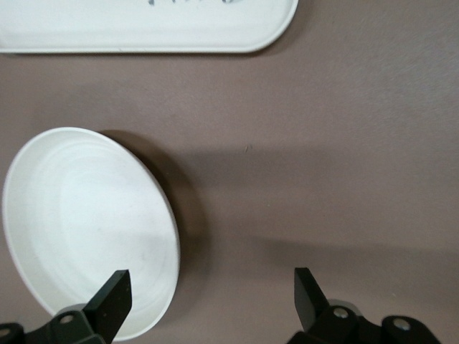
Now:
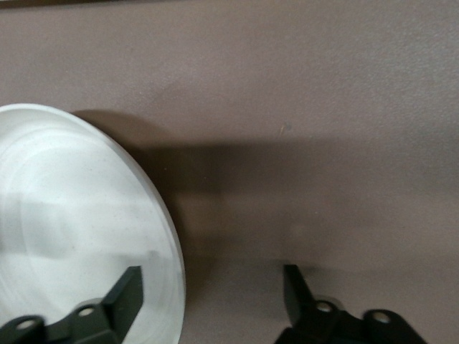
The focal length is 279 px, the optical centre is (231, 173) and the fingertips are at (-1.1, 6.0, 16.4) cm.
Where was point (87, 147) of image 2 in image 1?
[112, 156]
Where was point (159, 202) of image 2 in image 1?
[163, 197]
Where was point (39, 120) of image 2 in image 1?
[76, 137]
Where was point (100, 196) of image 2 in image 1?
[120, 192]
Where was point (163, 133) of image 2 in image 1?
[166, 148]
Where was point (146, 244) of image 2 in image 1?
[153, 226]
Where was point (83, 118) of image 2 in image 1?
[108, 136]
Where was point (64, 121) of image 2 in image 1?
[94, 138]
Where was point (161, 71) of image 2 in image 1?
[165, 105]
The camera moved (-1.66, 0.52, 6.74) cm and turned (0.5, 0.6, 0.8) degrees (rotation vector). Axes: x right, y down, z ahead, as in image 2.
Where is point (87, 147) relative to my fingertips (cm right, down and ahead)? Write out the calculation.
Same point in image 1: (112, 156)
Lens distortion: small
Corrected for the turn = (112, 156) rotated by (-0.5, -0.6, -0.8) degrees = (108, 160)
Shift in x = 108 - 87 = 21 px
Pixels from centre = 108 - 231 = -123 px
Depth = (focal length * move right - pixels from centre * move ahead) / shift = (279 * (-1.66) - (-123) * 6.74) / 21 = (-463.14 - (-829.02)) / 21 = 365.88 / 21 = 17.4 cm
Right of the camera = (x - centre x) * depth / focal length = (87 - 231) * 17.4 / 279 = -9.0 cm
Down from the camera = (y - centre y) * depth / focal length = (147 - 173) * 17.4 / 279 = -1.6 cm
From the fingertips = (right, down, depth) - fingertips = (-9.0, -1.6, 17.4) - (-1.1, 6.0, 16.4) = (-7.9, -7.6, 1.0) cm
Between the fingers? no
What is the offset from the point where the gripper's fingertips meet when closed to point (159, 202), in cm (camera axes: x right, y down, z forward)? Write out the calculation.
Same point in image 1: (163, 197)
Lens distortion: small
Corrected for the turn = (163, 197) rotated by (-0.5, -0.6, -0.8) degrees = (160, 200)
Shift in y = 200 - 202 = -2 px, too small to triangulate
Estimated depth ≈ 16.0 cm
Right of the camera = (x - centre x) * depth / focal length = (159 - 231) * 16.0 / 279 = -4.1 cm
Down from the camera = (y - centre y) * depth / focal length = (202 - 173) * 16.0 / 279 = 1.7 cm
From the fingertips = (right, down, depth) - fingertips = (-4.1, 1.7, 16.0) - (-1.1, 6.0, 16.4) = (-3.0, -4.3, -0.4) cm
Between the fingers? no
